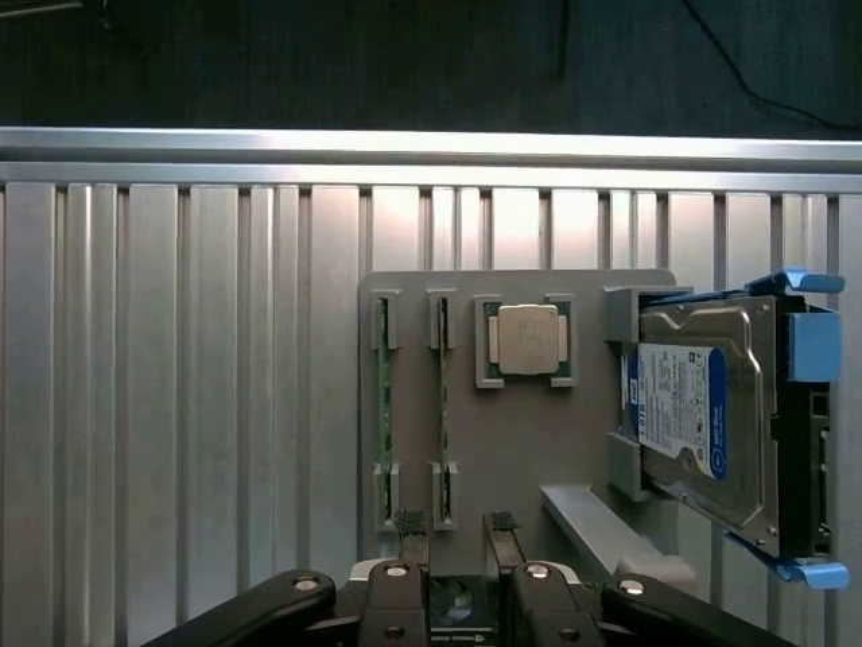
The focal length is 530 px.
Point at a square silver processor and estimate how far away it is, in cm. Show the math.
Pixel: (528, 329)
Opposite edges: (522, 304), (528, 373)
Size in pixels = √((528 - 522)² + (373 - 304)²) = 69 px
Physical size ≈ 4.3 cm
Distance from the camera = focal length · physical size / size in pixels = 530 · 4.3 / 69 = 33.0 cm
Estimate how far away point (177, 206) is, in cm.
34.6
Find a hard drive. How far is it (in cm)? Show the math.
Pixel: (729, 425)
Opposite edges: (724, 293), (727, 527)
Size in pixels = √((727 - 724)² + (527 - 293)²) = 234 px
Physical size ≈ 10.3 cm
Distance from the camera = focal length · physical size / size in pixels = 530 · 10.3 / 234 = 23.3 cm
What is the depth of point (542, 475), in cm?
34.6
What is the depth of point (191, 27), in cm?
118.9
